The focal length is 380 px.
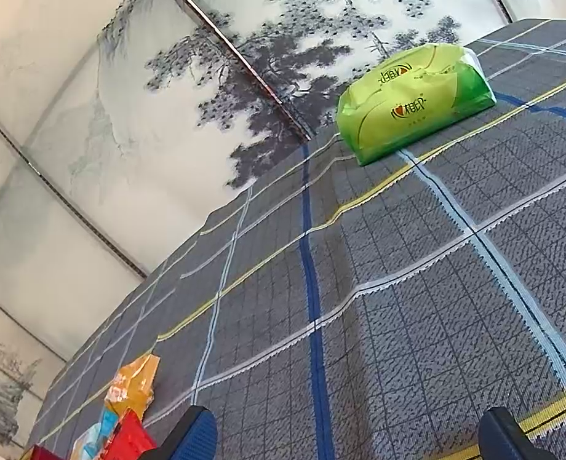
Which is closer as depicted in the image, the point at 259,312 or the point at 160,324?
the point at 259,312

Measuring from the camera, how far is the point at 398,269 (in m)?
0.197

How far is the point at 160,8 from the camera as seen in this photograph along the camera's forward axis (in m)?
0.593

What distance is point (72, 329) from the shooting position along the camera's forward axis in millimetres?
970

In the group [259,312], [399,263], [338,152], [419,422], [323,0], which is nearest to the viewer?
[419,422]

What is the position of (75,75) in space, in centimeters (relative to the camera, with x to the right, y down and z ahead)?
(-43.1, -33.4, 65.2)

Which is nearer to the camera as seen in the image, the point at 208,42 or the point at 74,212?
the point at 208,42

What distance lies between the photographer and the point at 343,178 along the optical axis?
1.117 ft

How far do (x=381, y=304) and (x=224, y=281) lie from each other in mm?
213

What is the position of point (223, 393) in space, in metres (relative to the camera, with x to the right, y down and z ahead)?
(-0.040, 0.101, 0.222)

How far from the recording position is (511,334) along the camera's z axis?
120 millimetres

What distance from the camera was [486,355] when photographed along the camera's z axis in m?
0.121

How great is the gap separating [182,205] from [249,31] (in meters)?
0.376

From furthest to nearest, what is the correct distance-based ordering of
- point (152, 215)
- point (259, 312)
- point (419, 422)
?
point (152, 215) > point (259, 312) > point (419, 422)

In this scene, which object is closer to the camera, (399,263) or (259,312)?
(399,263)

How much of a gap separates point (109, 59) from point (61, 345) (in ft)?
2.757

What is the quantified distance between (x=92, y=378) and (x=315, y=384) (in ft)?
1.560

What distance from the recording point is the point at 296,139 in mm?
709

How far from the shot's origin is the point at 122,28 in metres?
0.610

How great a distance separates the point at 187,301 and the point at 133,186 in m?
0.459

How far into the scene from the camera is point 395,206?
0.787 ft

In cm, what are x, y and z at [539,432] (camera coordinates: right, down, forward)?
(7.8, 6.0, 8.4)

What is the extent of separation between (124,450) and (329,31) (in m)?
0.680
